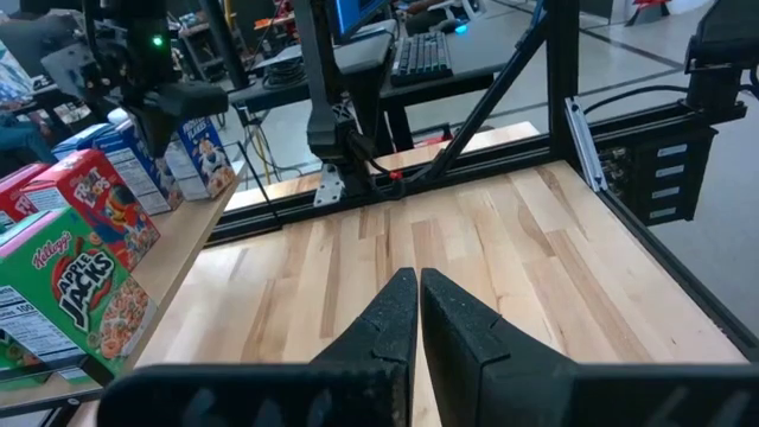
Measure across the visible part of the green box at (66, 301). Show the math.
Actual size: about 12.8 cm
Edge pixels: (6, 231), (121, 366)
Apparent size = sqrt((121 - 6)^2 + (366 - 231)^2) = 177 px
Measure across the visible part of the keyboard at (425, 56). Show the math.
Actual size: about 15.5 cm
Edge pixels: (393, 63), (447, 52)
Apparent size = sqrt((447 - 393)^2 + (63 - 52)^2) = 55 px
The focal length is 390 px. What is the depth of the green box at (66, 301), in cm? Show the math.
Distance = focal length * actual size / apparent size = 390 * 12.8 / 177 = 28.2 cm
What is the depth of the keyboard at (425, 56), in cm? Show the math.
Distance = focal length * actual size / apparent size = 390 * 15.5 / 55 = 109.9 cm
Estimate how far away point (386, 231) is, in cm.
61.7
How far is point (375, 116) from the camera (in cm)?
104.5
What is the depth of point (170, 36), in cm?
39.6
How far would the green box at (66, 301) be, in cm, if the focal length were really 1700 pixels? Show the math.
Distance = focal length * actual size / apparent size = 1700 * 12.8 / 177 = 122.9 cm
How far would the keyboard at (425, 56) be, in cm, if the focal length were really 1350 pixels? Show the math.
Distance = focal length * actual size / apparent size = 1350 * 15.5 / 55 = 380.5 cm
